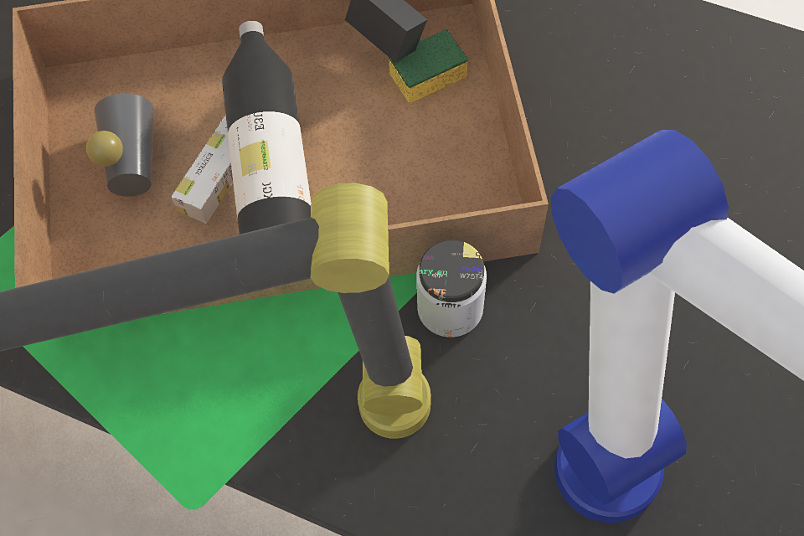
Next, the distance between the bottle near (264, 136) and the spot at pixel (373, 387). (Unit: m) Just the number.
0.34
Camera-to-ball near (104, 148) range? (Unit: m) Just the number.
1.29
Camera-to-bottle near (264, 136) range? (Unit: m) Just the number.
1.27
